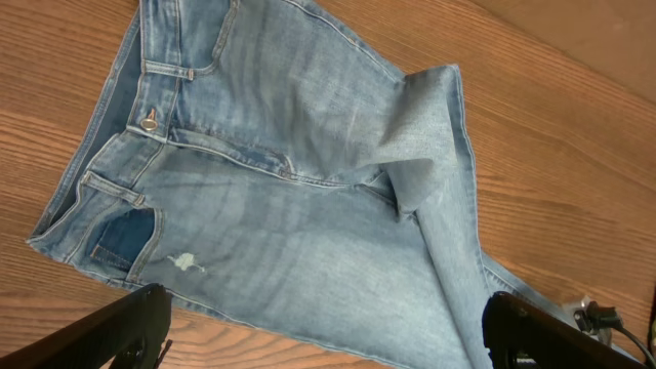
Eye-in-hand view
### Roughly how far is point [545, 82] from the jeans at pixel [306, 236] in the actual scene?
About 48.7 cm.

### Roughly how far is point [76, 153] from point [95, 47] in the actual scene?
About 11.6 cm.

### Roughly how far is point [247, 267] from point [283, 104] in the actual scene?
About 19.4 cm.

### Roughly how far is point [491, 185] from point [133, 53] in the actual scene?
About 50.6 cm.

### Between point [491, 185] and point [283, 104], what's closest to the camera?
Point [283, 104].

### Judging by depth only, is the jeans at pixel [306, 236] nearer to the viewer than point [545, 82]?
Yes.

